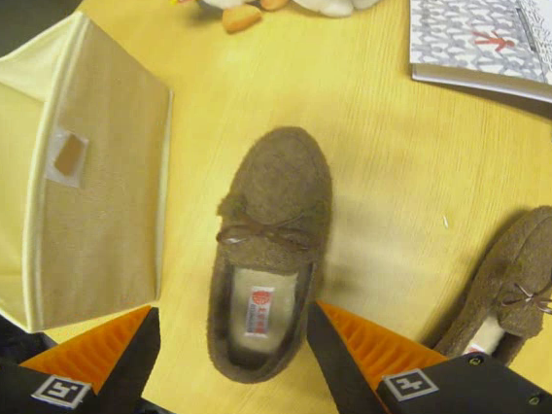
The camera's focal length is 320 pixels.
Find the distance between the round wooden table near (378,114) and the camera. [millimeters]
Approximately 293 mm.
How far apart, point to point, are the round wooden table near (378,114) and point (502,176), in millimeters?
Approximately 152 mm.
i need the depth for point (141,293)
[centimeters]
Approximately 27.8 cm.
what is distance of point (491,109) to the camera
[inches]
Approximately 10.6 in.
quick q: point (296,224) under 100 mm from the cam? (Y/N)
N.
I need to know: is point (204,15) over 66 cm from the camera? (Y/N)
N.
